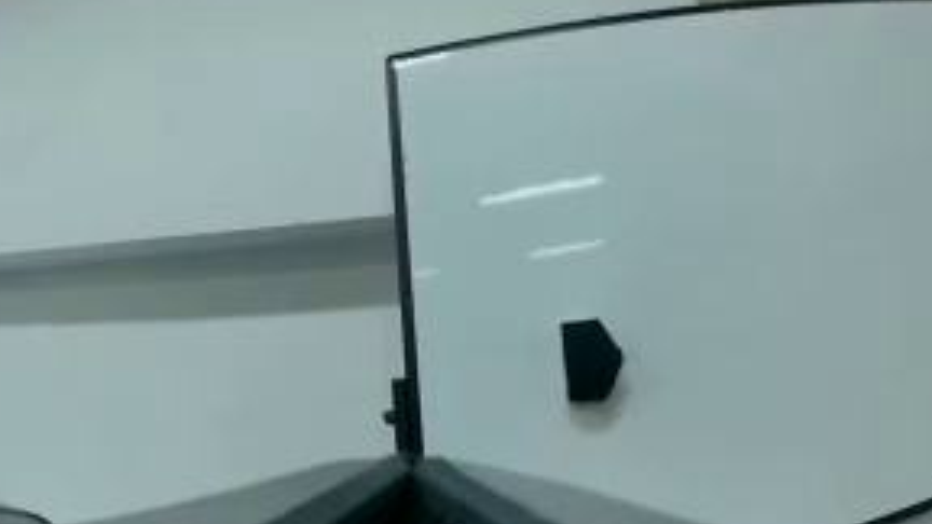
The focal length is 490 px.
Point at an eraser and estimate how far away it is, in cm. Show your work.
Position in the image: (593, 360)
Opposite edges: (588, 318), (597, 402)
Apparent span = √((597 − 588)² + (402 − 318)²) = 84 px
Physical span ≈ 11.5 cm
Depth = focal length × physical span / apparent span = 490 × 11.5 / 84 = 67.1 cm
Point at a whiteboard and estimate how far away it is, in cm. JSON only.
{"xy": [804, 231], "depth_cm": 63.5}
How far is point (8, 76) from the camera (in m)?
1.18
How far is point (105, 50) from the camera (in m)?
1.18
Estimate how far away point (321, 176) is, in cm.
99.9
